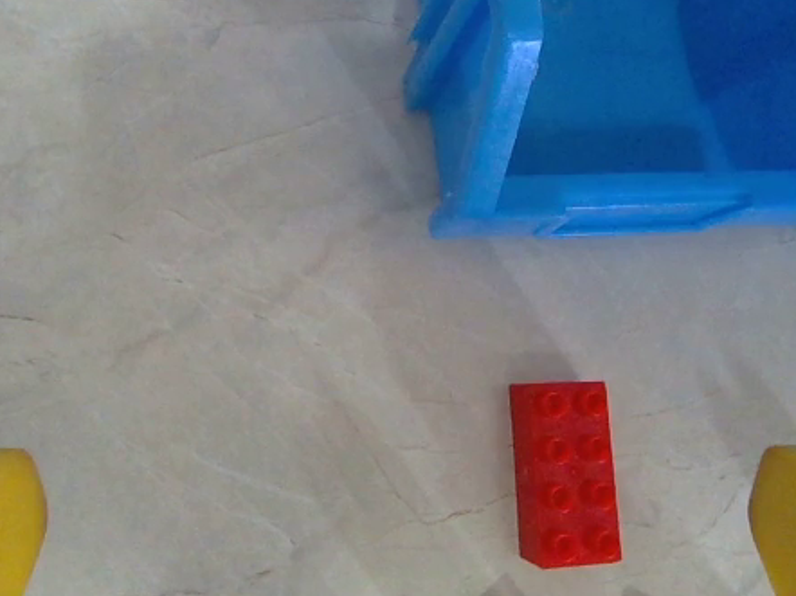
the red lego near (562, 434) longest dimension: 6 centimetres.
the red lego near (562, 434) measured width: 4 centimetres.
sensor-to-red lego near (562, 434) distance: 26 centimetres.
